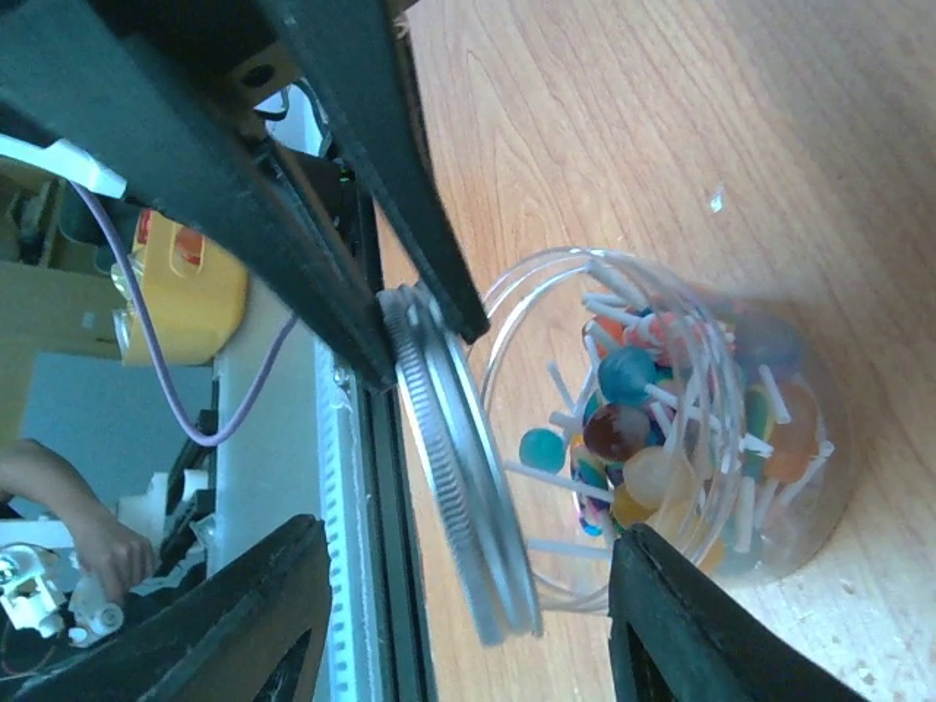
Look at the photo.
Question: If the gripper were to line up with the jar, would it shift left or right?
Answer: The answer is right.

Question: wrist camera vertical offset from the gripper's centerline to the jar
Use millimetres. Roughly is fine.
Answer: You need 12mm up.

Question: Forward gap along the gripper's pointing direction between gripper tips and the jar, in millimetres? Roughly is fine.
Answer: 30mm more.

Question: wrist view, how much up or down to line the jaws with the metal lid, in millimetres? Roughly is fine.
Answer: Jog 16mm up.

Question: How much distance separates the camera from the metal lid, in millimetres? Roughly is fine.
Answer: Somewhere near 92mm.

